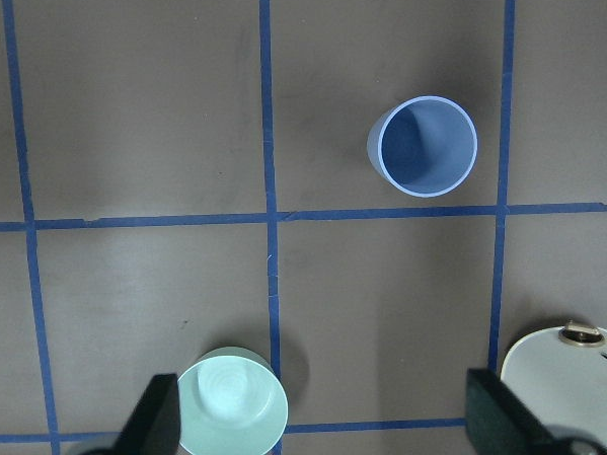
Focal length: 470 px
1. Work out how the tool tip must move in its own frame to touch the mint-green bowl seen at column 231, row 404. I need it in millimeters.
left 71 millimeters, down 190 millimeters, forward 334 millimeters
